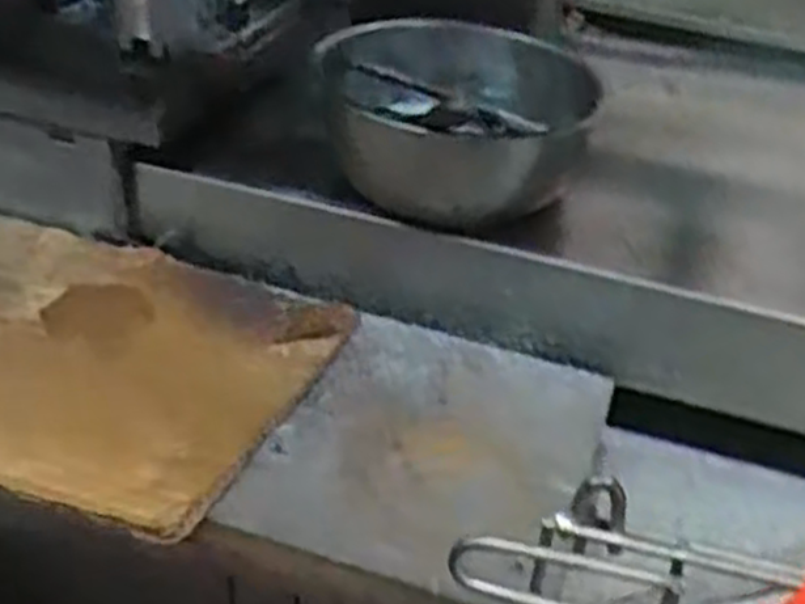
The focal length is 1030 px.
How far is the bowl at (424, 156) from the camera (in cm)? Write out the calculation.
Edge pixels: (318, 92), (602, 92)
True size ≈ 19.1 cm
Apparent size = 602 − 318 = 284 px
Depth = focal length × true size / apparent size = 1030 × 19.1 / 284 = 69.3 cm
